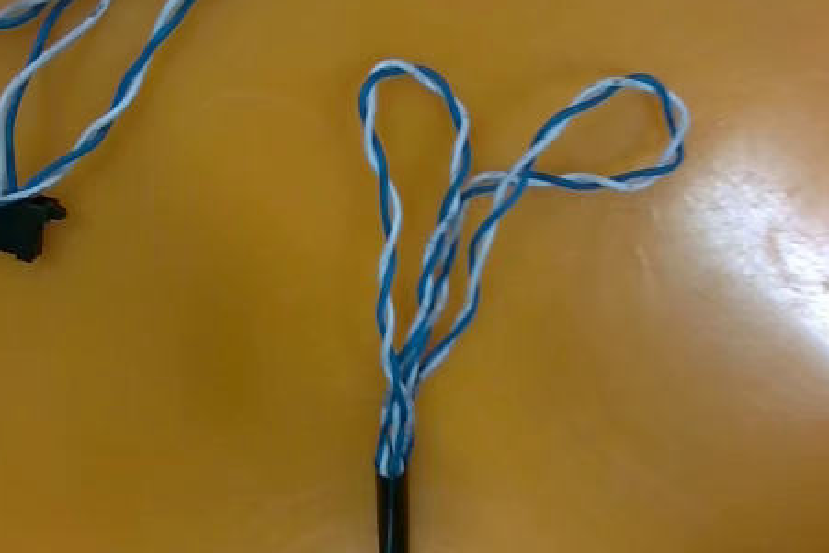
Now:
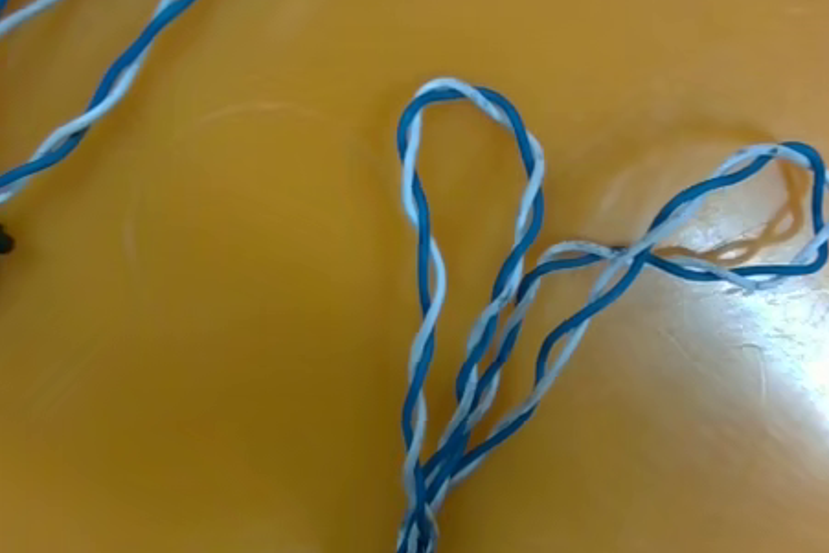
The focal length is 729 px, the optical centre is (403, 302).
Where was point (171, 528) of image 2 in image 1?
[201, 423]
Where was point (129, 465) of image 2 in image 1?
[165, 376]
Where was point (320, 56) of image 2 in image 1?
[274, 54]
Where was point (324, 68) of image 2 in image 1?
[278, 63]
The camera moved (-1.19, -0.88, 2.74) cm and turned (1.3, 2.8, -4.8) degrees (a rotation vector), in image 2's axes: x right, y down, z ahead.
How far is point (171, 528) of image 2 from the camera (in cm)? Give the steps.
In image 1: (201, 423)
Lens distortion: small
Corrected for the turn = (201, 423) rotated by (-1.3, -2.8, 4.8) degrees = (151, 423)
Disparity in y = 423 - 528 = -105 px
Pixels from centre = 423 - 302 = 121 px
Depth = (focal length × move down - pixels from centre × move ahead) / disparity = (729 × (-0.88) - 121 × 2.74) / (-105) = (-641.52 - 331.54) / (-105) = -973.06 / (-105) = 9.3 cm
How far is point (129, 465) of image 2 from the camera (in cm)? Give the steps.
In image 1: (165, 376)
Lens distortion: small
Corrected for the turn = (165, 376) rotated by (-1.3, -2.8, 4.8) degrees = (118, 372)
Disparity in y = 372 - 465 = -93 px
Pixels from centre = 372 - 302 = 70 px
Depth = (focal length × move down - pixels from centre × move ahead) / disparity = (729 × (-0.88) - 70 × 2.74) / (-93) = (-641.52 - 191.8) / (-93) = -833.32 / (-93) = 9.0 cm
